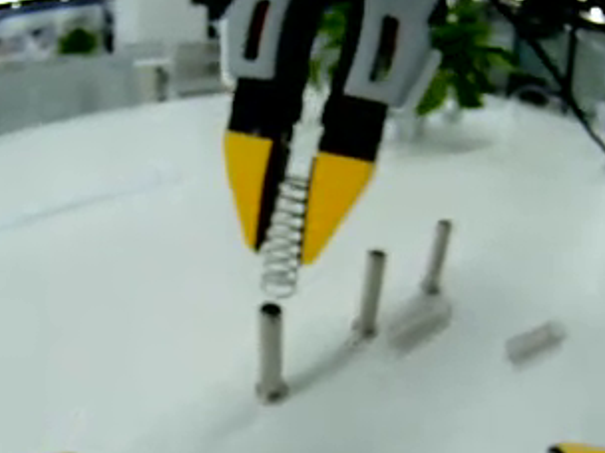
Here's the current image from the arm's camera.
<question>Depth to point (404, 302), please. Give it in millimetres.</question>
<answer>299 mm.</answer>
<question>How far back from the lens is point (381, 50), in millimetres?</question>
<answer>140 mm.</answer>
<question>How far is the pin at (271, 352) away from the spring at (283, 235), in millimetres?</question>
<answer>63 mm.</answer>
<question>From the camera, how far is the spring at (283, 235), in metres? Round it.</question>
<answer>0.17 m.</answer>
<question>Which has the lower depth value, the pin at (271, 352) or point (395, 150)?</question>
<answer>The pin at (271, 352).</answer>
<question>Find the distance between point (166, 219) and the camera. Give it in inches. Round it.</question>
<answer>16 in.</answer>
